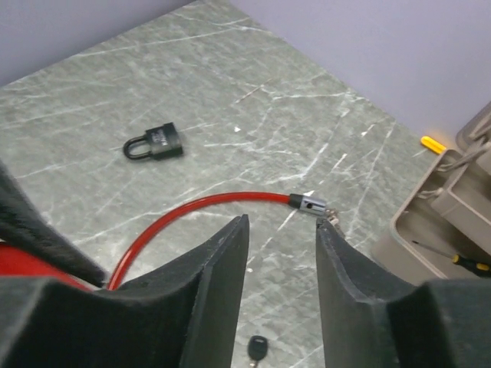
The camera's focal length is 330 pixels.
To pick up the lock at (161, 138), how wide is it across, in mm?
Roughly 51 mm.
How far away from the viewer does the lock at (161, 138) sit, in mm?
That's 535 mm.
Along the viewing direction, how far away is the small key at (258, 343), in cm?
The depth is 43.7 cm.
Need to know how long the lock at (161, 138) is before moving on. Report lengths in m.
Estimated 0.089 m.
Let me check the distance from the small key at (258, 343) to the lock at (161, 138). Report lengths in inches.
It's about 13.5 in.
